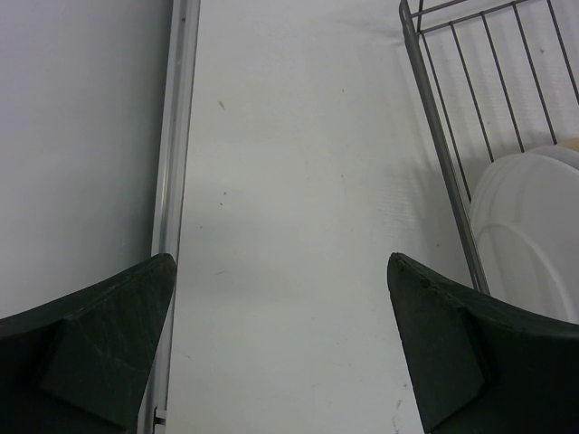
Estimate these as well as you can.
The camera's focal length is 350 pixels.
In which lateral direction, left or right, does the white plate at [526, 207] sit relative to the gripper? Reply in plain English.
To line up with the white plate at [526, 207], the gripper must shift right.
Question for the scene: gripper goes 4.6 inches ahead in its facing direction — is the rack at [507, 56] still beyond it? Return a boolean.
true
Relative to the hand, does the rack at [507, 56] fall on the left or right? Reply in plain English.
Relative to the end effector, the rack at [507, 56] falls on the right.
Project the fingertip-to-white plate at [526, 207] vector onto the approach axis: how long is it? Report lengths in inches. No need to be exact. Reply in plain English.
The fingertips would draw level with the white plate at [526, 207] after a forward move of 3 inches.
